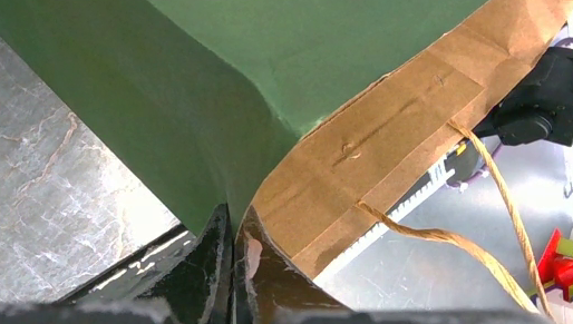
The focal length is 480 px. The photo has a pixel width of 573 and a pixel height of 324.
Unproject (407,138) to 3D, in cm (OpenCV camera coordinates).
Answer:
(5.6, -1.1, 23.1)

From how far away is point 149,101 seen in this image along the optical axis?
0.127 meters

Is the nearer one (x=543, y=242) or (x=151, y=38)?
(x=151, y=38)

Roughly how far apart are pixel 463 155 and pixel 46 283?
0.490 metres

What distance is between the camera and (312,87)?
0.086 meters

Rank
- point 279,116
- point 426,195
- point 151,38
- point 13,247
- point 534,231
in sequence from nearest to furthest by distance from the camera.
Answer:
point 279,116
point 151,38
point 13,247
point 426,195
point 534,231

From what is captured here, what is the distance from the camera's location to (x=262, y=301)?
76 mm

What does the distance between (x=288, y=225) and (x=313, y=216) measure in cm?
1.2

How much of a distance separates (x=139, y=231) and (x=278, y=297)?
0.984 ft

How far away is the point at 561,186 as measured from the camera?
79.9cm

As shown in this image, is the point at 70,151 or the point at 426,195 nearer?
the point at 70,151

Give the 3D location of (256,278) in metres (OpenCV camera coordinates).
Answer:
(-0.006, 0.021, 0.088)

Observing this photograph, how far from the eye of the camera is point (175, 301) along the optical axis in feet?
0.243

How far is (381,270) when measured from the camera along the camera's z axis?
538mm

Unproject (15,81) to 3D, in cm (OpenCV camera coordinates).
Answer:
(-17.3, -5.1, 28.9)

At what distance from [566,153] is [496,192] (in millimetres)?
209

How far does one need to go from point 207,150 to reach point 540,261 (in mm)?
791

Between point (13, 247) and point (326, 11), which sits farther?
point (13, 247)

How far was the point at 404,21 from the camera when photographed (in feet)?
0.318

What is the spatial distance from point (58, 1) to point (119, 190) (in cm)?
22.3

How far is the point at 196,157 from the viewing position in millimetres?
125

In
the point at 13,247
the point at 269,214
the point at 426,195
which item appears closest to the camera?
the point at 269,214

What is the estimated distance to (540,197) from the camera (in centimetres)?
75.6
